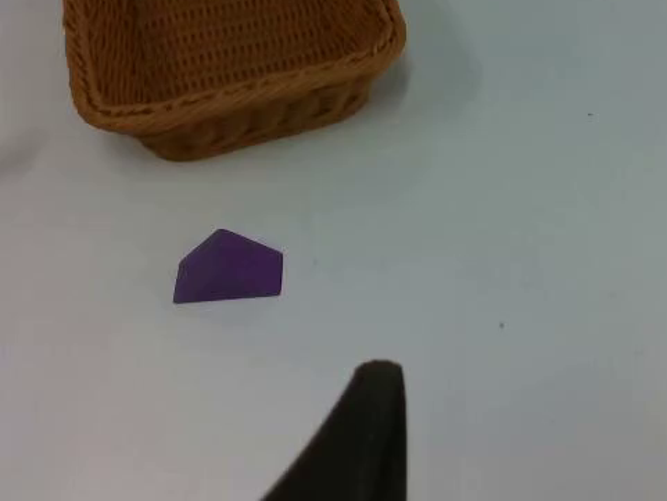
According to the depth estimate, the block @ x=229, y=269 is 18.7 inches from the camera.
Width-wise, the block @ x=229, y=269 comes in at 2.3 inches.
